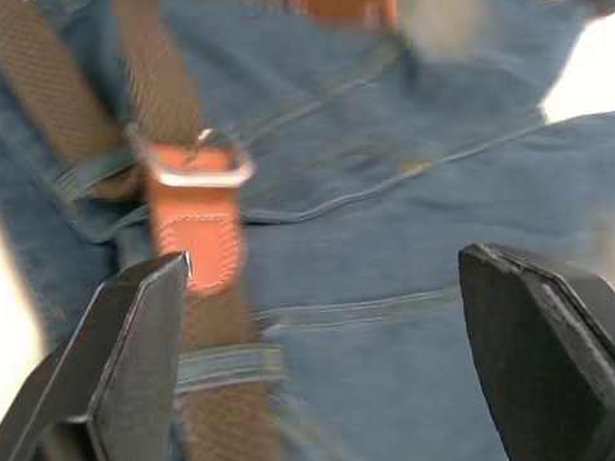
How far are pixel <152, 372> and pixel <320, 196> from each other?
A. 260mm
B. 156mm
B
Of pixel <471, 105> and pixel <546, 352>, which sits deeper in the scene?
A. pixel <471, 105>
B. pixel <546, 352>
A
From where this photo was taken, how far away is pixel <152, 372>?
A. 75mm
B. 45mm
A
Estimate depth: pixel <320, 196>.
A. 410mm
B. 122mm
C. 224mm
C
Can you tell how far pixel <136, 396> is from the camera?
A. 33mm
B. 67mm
B
